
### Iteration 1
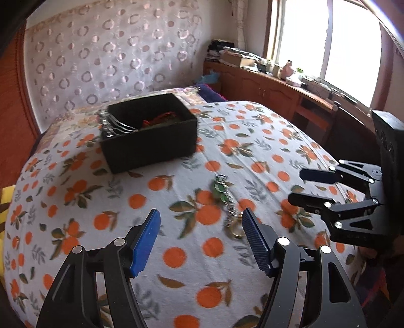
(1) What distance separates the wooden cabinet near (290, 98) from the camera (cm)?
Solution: 106.2 centimeters
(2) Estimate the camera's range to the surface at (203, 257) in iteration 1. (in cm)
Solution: 12.8 centimeters
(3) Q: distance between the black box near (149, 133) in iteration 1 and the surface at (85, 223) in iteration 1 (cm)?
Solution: 13.2 centimeters

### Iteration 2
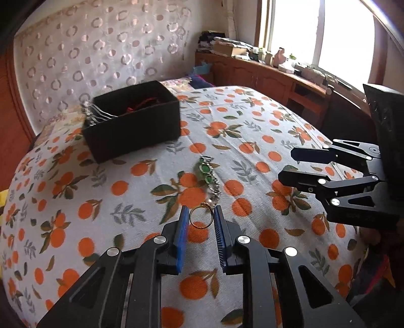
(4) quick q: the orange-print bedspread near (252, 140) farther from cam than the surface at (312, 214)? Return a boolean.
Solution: True
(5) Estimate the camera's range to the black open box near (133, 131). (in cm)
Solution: 17.3 centimeters

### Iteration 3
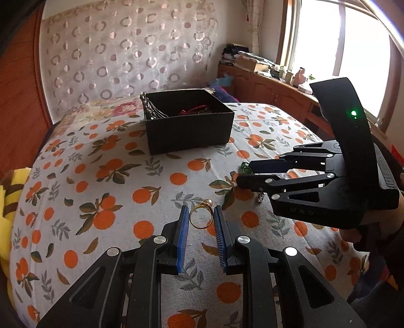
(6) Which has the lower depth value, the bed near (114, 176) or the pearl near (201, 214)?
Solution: The pearl
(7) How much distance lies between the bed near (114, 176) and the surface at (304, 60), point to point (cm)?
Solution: 215.1 centimeters
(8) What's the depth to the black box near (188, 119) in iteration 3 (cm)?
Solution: 19.6 centimeters
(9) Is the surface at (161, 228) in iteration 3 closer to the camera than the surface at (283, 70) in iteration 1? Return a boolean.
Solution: True

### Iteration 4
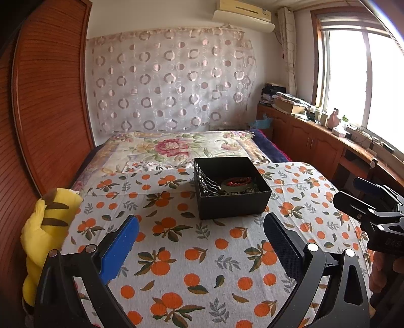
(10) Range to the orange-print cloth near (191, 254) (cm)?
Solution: 21.1 centimeters
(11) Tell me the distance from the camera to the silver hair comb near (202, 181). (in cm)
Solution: 26.3 centimeters
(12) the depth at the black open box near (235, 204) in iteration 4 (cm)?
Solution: 25.5 centimeters
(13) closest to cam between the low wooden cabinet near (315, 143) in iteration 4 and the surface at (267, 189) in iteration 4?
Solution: The surface at (267, 189) in iteration 4
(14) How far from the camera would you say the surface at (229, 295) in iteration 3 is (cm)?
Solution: 9.9 centimeters
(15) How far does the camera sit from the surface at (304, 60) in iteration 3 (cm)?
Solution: 118.1 centimeters
